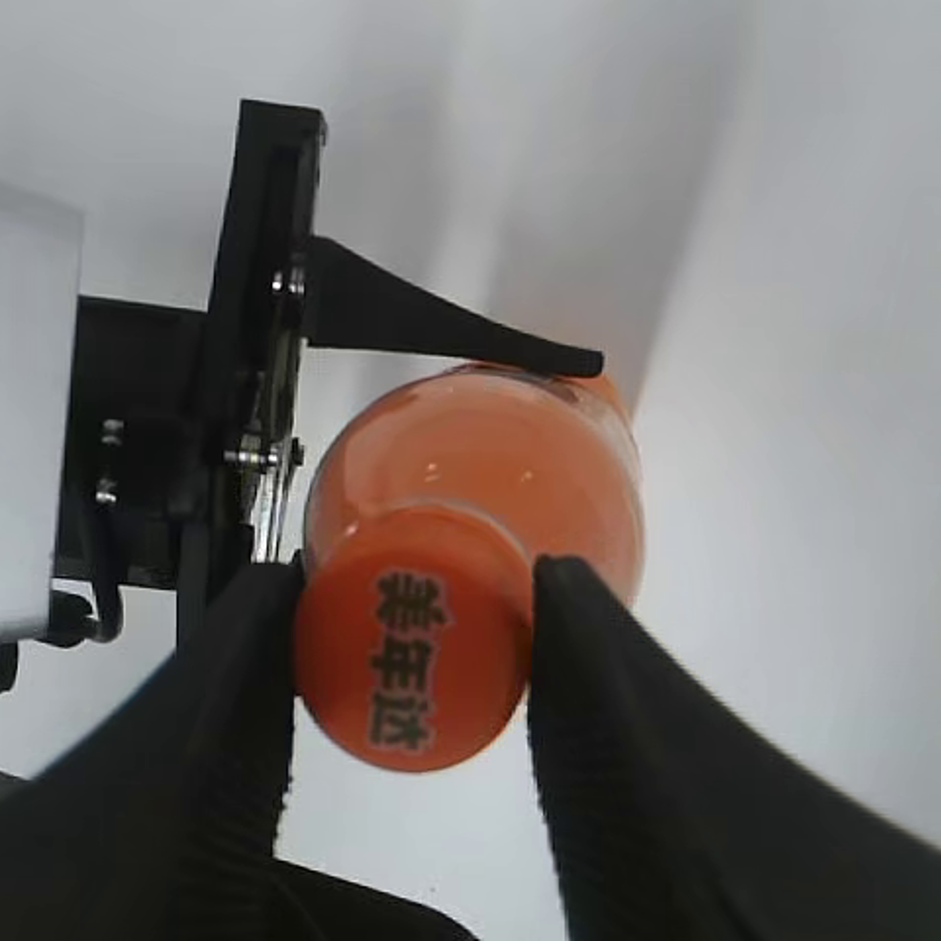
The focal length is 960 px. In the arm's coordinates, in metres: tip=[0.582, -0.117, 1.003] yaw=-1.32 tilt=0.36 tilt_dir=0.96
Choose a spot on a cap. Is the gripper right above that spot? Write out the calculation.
Cap: at (406, 665)
Going straight down, the gripper lands at: (416, 635)
Gap right in the picture ~ 0.000 m
Gap up in the picture ~ -0.001 m
Picture right, in the arm's axes = (cos(yaw), sin(yaw)) = (cos(-1.32), sin(-1.32)) = (0.248, -0.969)
Picture up, in the arm's axes = (-sin(yaw), cos(yaw)) = (0.969, 0.248)
Move = gap right * picture right + gap up * picture up = 0.000 * (0.248, -0.969) + (-0.001) * (0.969, 0.248) = (-0.001, 0.000) m
Target = tip + move = (0.582, -0.117) + (-0.001, 0.000) = (0.581, -0.117) m
Length of the move = sqrt((-0.001)**2 + 0.000**2) = 0.001 m
Lined up (within 0.02 m)? 0.001 < 0.02, so yes
